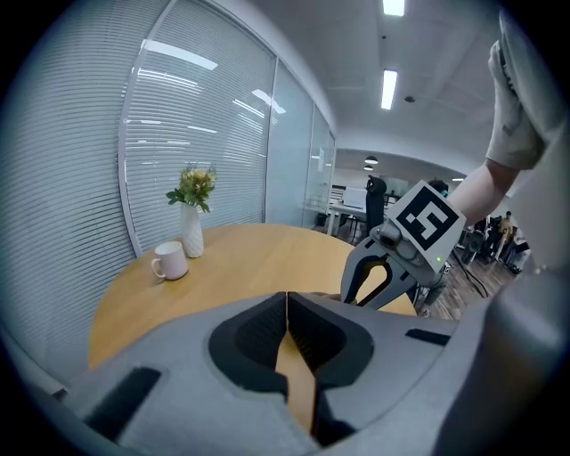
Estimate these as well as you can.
**How far is it from pixel (268, 288) over to the mug near (167, 261) (mm)?**
296

**Which is the more distant of pixel (268, 288) and pixel (280, 116)?**
pixel (280, 116)

**So how far away from us is the mug near (167, 261) in this picture (mm)?**
301

**Checking: how far is pixel (280, 154) from pixel (232, 247) (mm)?**
1180

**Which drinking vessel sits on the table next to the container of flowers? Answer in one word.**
Mug

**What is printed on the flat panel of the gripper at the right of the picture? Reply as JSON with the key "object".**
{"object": "black and white square marker"}

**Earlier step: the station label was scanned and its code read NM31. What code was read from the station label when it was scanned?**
The station label's code was NM31.

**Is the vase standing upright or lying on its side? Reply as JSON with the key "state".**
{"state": "upright"}

